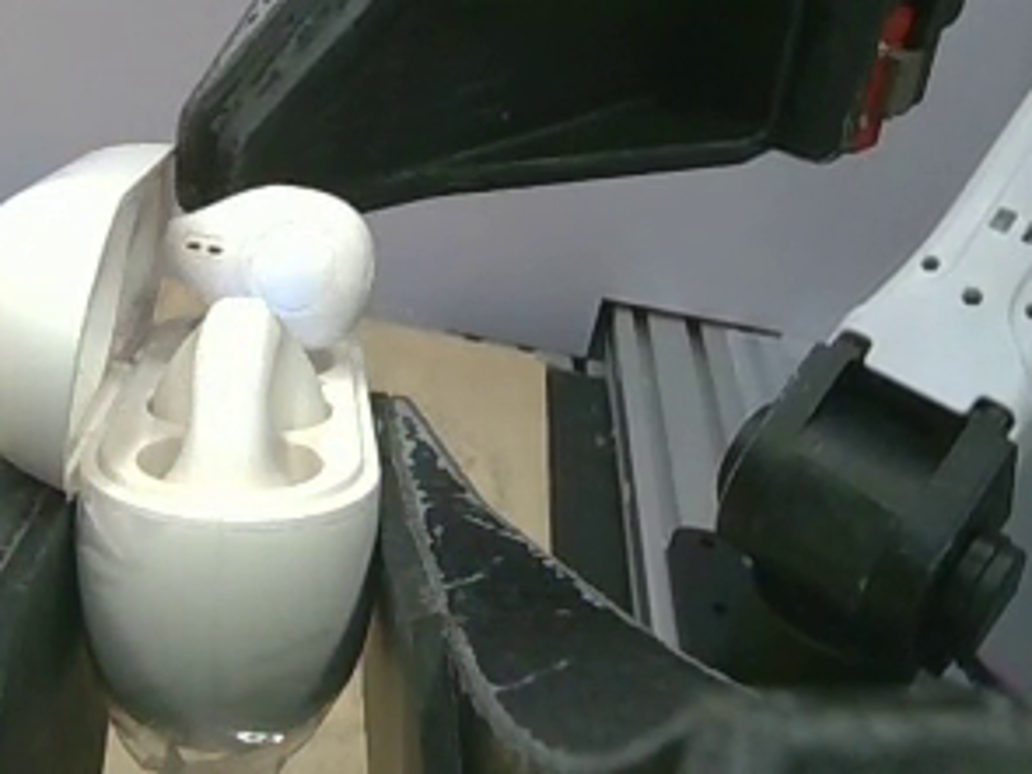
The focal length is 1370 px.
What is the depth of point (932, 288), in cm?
44.1
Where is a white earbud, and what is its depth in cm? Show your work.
Pixel: (288, 246)
Edges: (191, 213), (370, 294)
Size in pixels = √((370 - 191)² + (294 - 213)²) = 196 px
Real size ≈ 1.9 cm
Distance from the camera = focal length × real size / size in pixels = 1370 × 1.9 / 196 = 13.3 cm
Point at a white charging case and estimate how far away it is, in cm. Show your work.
Pixel: (211, 446)
Edges: (60, 174), (327, 702)
Size in pixels = √((327 - 60)² + (702 - 174)²) = 592 px
Real size ≈ 4.7 cm
Distance from the camera = focal length × real size / size in pixels = 1370 × 4.7 / 592 = 10.9 cm
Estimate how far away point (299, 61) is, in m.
0.145
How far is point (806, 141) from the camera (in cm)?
17.6
